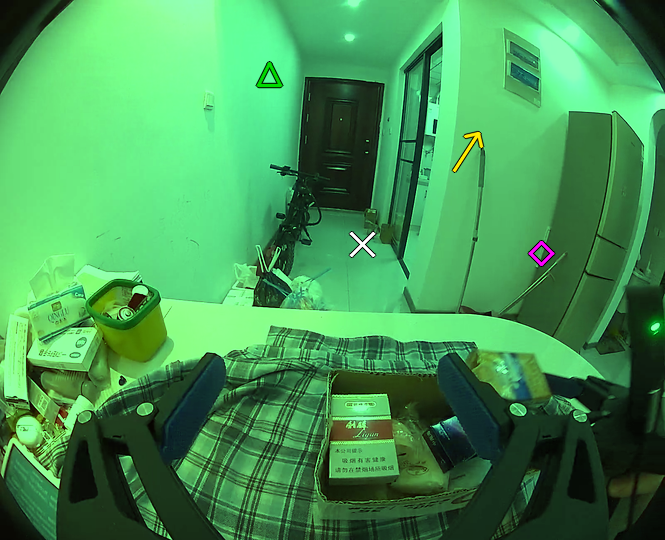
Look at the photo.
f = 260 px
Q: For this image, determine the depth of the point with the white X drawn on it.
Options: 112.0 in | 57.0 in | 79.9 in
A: 112.0 in
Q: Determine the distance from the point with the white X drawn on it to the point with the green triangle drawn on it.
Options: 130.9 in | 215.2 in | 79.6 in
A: 79.6 in
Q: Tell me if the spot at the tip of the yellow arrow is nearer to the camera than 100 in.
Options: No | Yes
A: Yes
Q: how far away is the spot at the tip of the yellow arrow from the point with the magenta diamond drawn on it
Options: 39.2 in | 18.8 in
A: 39.2 in
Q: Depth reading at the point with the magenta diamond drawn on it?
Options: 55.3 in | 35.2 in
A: 55.3 in
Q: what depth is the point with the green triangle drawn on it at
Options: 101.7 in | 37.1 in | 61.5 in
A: 61.5 in
